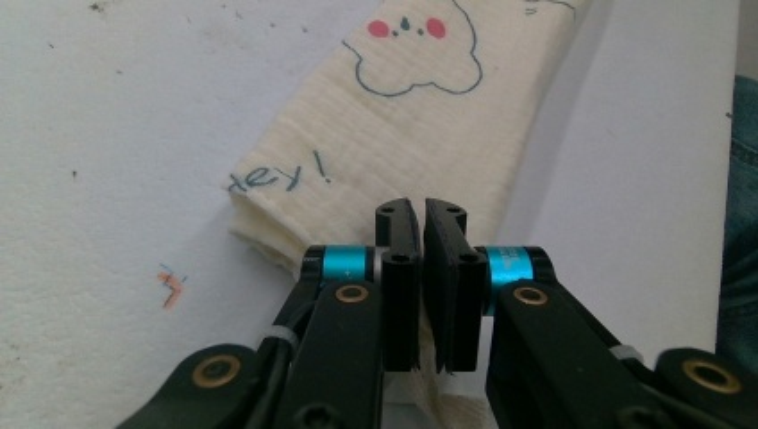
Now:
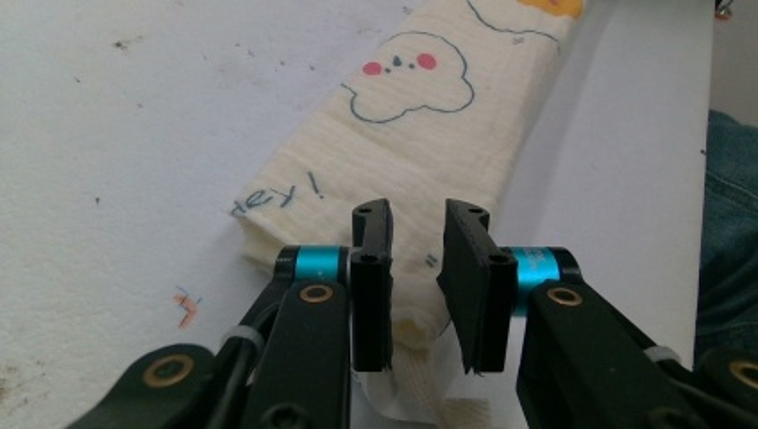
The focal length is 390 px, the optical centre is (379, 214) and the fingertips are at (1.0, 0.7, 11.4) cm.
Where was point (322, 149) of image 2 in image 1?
[327, 122]
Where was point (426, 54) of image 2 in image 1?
[435, 19]
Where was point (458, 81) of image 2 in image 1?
[467, 57]
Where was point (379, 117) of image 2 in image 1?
[386, 89]
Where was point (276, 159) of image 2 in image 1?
[277, 131]
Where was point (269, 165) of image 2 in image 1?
[270, 137]
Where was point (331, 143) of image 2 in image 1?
[336, 116]
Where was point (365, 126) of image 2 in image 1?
[371, 97]
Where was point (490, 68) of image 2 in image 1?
[500, 45]
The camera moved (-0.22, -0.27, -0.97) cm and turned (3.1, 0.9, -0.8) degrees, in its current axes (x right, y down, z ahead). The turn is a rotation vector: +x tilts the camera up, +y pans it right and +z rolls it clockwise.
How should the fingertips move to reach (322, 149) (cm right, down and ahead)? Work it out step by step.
Same point in image 1: (327, 122)
Lens distortion: small
Corrected for the turn = (327, 122) rotated by (-3.1, -0.9, 0.8) degrees = (323, 143)
Disparity in y = 143 - 149 = -6 px, too small to triangulate
Depth by eye ≈ 12.4 cm
Right of the camera = (x - centre x) · depth / focal length = (322 - 379) · 12.4 / 390 = -1.8 cm
Down from the camera = (y - centre y) · depth / focal length = (149 - 214) · 12.4 / 390 = -2.1 cm
Offset = (right, down, depth) - fingertips = (-1.8, -2.1, 12.4) - (1.0, 0.7, 11.4) = (-2.8, -2.8, 1.0) cm
Between the fingers? no
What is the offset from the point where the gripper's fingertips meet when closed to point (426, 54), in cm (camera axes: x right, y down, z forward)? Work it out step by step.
Same point in image 1: (435, 19)
Lens distortion: small
Corrected for the turn = (435, 19) rotated by (-3.1, -0.9, 0.8) degrees = (430, 46)
Disparity in y = 46 - 54 = -8 px, too small to triangulate
Depth by eye ≈ 16.2 cm
Right of the camera = (x - centre x) · depth / focal length = (426 - 379) · 16.2 / 390 = 2.0 cm
Down from the camera = (y - centre y) · depth / focal length = (54 - 214) · 16.2 / 390 = -6.6 cm
Offset = (right, down, depth) - fingertips = (2.0, -6.6, 16.2) - (1.0, 0.7, 11.4) = (1.0, -7.3, 4.8) cm
Between the fingers? no
